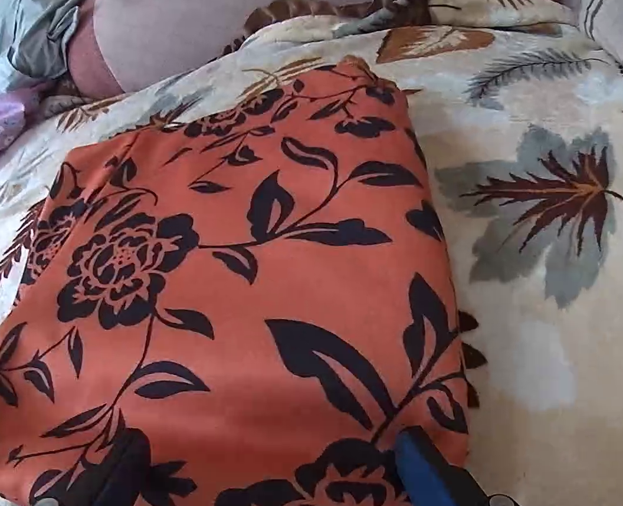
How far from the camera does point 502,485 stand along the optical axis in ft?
0.34

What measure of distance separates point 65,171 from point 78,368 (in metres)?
0.16

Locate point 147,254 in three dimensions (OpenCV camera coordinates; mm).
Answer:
(-75, -2, 157)

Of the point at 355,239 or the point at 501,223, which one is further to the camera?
the point at 501,223

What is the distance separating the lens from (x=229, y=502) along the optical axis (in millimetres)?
88

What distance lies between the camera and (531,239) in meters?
0.17

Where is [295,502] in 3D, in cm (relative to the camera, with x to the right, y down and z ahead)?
(-0.3, 7.3, 8.9)

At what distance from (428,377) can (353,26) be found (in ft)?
1.38

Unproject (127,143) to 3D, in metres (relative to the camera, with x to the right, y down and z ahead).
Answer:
(-0.127, -0.085, 0.229)

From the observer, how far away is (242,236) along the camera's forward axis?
150 millimetres

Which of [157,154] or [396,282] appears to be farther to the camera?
[157,154]

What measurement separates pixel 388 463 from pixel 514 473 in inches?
2.37

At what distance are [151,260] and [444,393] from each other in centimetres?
13.3

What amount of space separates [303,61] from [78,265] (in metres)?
0.30

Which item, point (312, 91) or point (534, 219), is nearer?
point (534, 219)

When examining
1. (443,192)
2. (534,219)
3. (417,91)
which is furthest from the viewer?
(417,91)

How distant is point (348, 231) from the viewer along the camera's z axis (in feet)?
0.45

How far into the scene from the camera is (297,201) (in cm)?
15.3

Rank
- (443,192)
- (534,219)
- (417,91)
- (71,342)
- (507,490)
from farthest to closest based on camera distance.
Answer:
(417,91) > (443,192) > (534,219) > (71,342) > (507,490)

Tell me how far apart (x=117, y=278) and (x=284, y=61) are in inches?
12.27

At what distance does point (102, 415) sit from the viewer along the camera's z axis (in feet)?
0.38

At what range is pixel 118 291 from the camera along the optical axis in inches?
5.83

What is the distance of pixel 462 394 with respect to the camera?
0.11 meters
